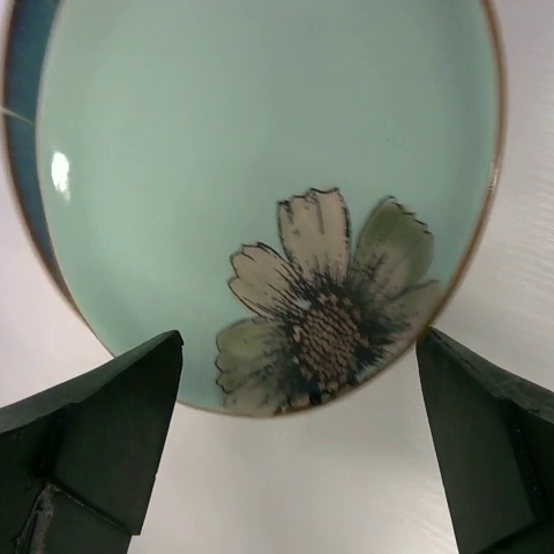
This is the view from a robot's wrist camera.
- the pale green plate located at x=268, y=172 fingertip range: 0.070m
